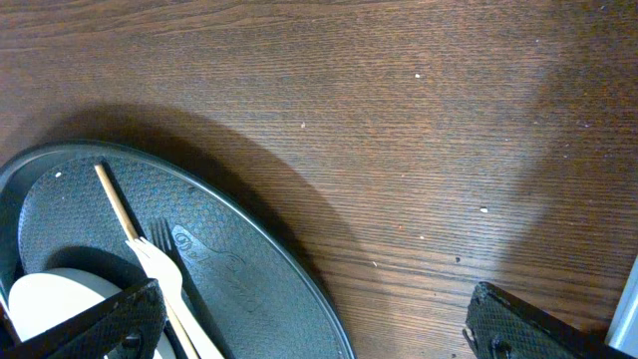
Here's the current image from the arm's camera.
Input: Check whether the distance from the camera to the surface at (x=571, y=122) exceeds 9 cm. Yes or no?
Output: Yes.
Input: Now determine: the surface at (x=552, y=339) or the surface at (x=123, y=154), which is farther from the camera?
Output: The surface at (x=123, y=154).
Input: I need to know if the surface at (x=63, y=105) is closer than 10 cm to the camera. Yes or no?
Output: No.
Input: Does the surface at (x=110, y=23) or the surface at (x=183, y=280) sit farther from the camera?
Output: The surface at (x=183, y=280) is further.
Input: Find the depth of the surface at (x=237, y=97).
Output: 19.1 cm, roughly.
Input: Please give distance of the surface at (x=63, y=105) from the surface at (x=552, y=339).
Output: Roughly 30.2 cm.
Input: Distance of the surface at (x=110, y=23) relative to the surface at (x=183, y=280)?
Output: Roughly 18.9 cm.
